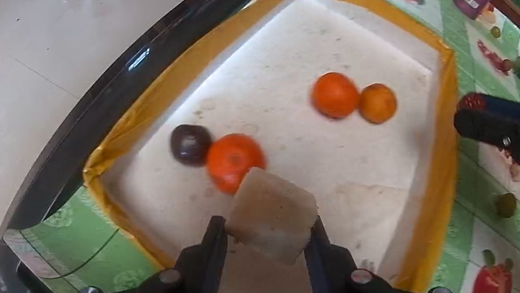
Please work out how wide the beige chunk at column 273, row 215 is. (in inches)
1.3 in
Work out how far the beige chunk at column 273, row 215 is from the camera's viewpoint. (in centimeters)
10.4 cm
